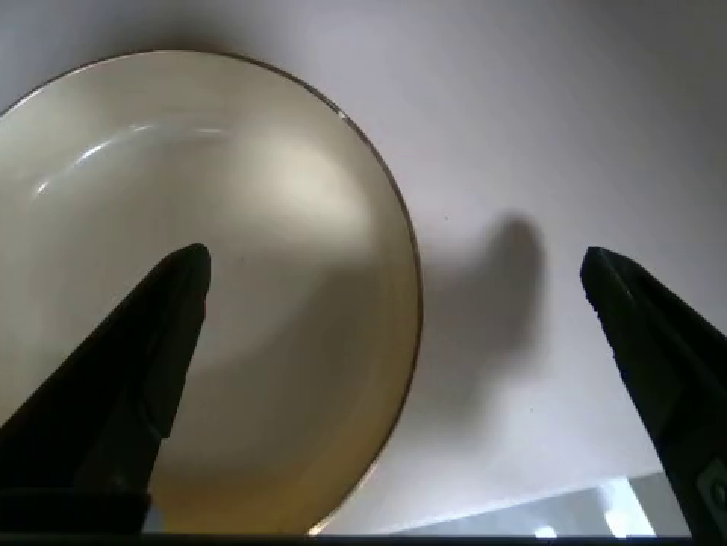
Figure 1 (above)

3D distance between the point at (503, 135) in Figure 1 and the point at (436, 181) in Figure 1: 2.8 cm
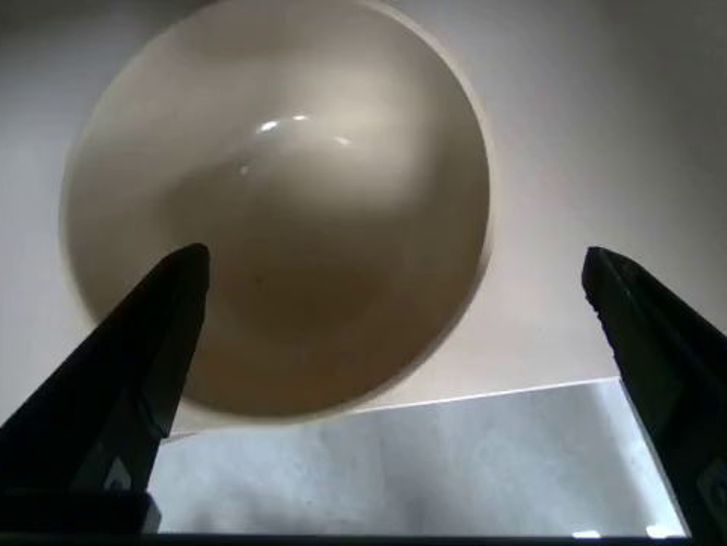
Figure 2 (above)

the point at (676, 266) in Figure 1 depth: 15.6 cm
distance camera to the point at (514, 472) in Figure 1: 15.4 cm
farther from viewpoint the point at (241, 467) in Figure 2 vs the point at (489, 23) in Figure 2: The point at (241, 467) in Figure 2
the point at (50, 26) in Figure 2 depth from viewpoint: 24.9 cm
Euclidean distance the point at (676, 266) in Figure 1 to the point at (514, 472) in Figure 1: 8.3 cm
